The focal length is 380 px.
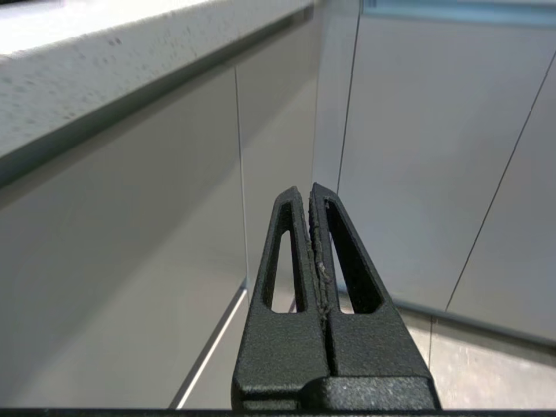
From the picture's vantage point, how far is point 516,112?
0.650 metres

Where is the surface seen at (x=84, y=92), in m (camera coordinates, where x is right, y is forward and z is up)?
(-0.100, 0.192, 0.060)

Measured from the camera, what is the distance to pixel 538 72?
0.608 metres

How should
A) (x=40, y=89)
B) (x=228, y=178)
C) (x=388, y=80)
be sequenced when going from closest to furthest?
(x=40, y=89) → (x=228, y=178) → (x=388, y=80)

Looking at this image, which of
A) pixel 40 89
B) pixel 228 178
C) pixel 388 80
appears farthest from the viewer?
pixel 388 80

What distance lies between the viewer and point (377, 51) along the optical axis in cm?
67.1

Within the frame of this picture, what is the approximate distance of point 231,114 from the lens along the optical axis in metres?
0.411

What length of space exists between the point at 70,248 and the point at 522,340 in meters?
1.123

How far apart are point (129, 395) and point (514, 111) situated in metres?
0.714

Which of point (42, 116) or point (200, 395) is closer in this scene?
point (42, 116)

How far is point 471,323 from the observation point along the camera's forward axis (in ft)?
3.311

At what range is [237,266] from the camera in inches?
20.75

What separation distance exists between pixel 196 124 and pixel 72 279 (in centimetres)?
17.4

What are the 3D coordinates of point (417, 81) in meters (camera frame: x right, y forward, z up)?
(0.249, 0.676, 0.227)

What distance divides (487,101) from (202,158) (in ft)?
1.774

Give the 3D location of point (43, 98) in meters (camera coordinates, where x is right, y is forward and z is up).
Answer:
(-0.108, 0.169, 0.050)

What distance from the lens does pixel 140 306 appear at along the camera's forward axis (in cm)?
32.8

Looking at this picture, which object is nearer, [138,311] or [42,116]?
[42,116]

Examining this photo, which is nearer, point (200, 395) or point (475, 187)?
point (200, 395)

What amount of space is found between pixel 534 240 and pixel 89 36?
33.80 inches

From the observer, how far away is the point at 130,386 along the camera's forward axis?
34.0cm

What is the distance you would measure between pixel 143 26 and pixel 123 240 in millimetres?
153

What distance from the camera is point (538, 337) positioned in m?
0.936
